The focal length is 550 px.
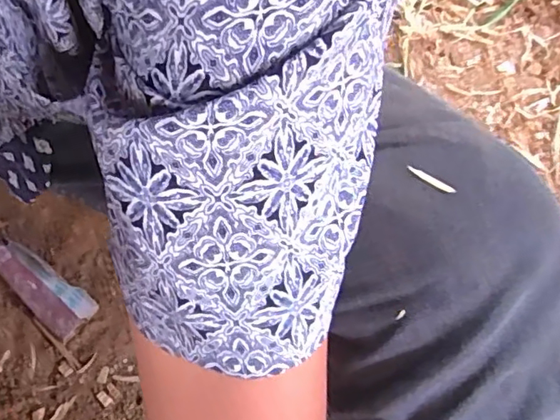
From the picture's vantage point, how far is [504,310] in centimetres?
30.0

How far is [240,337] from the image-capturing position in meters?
0.206

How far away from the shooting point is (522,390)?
31.8 centimetres

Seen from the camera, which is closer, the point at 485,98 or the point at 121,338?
the point at 121,338

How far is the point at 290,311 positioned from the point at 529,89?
19.80 inches

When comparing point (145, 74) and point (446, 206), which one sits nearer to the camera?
point (145, 74)

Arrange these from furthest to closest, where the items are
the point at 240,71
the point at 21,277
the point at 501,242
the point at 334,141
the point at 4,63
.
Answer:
the point at 21,277 → the point at 501,242 → the point at 4,63 → the point at 334,141 → the point at 240,71

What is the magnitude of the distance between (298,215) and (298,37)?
61 mm

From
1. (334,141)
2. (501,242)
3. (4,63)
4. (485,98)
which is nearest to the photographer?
(334,141)

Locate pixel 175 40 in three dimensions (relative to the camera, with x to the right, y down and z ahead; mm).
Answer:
(-31, -50, 161)

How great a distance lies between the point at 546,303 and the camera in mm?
306

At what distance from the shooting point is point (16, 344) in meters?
0.446

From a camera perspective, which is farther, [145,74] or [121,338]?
[121,338]

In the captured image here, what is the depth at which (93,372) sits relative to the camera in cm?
44.7

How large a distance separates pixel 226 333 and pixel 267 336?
1.5cm

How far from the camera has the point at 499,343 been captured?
0.306m

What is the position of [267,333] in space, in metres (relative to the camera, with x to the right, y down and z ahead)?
(-0.005, 0.047, 0.207)

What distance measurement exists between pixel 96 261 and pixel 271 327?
0.324 meters

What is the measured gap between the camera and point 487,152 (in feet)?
1.007

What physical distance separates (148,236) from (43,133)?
0.693 ft

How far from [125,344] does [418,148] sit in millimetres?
294

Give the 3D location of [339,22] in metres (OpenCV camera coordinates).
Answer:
(0.017, -0.054, 0.160)

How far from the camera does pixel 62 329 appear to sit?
44.0 centimetres
